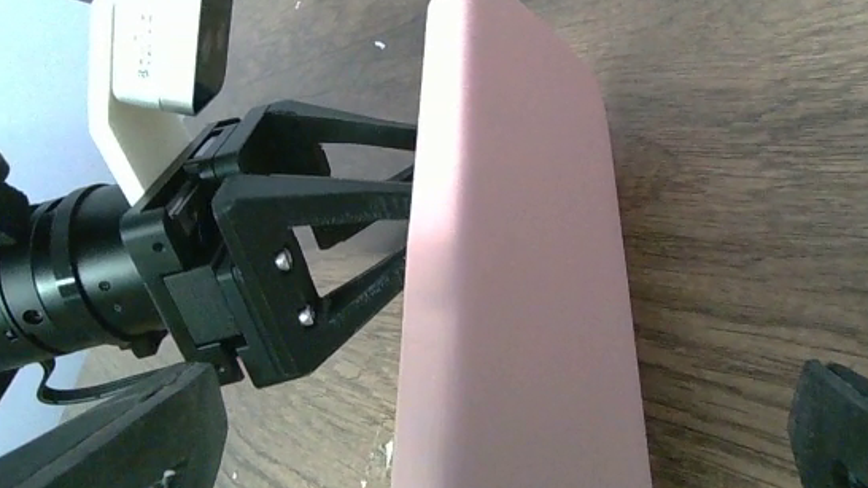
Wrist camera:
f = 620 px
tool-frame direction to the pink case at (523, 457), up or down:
Down.
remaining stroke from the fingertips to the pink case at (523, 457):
0.8 centimeters.
